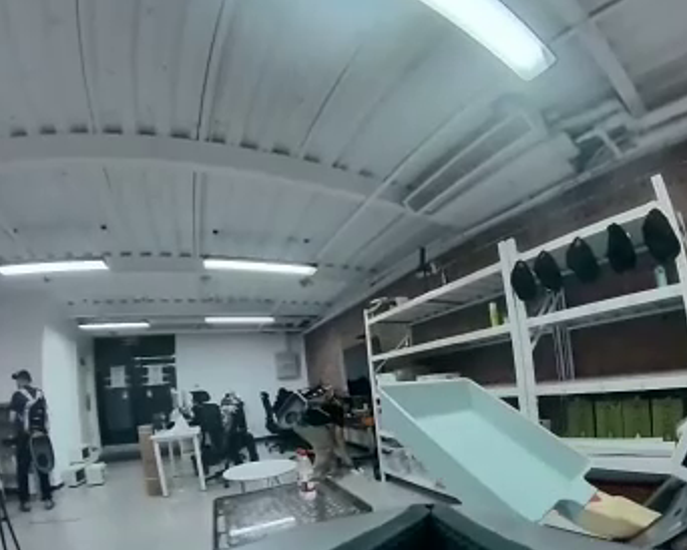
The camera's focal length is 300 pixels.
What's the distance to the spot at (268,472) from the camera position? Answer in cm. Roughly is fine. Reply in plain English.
The camera sees the spot at (268,472) at a depth of 174 cm.
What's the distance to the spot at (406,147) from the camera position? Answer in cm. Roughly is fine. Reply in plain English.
The camera sees the spot at (406,147) at a depth of 237 cm.
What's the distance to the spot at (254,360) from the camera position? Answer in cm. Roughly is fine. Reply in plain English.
The camera sees the spot at (254,360) at a depth of 590 cm.
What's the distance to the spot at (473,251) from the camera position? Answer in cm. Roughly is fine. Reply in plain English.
The camera sees the spot at (473,251) at a depth of 290 cm.
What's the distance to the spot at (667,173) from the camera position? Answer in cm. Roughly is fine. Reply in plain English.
The camera sees the spot at (667,173) at a depth of 135 cm.
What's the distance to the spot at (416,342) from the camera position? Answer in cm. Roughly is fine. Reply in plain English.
The camera sees the spot at (416,342) at a depth of 357 cm.
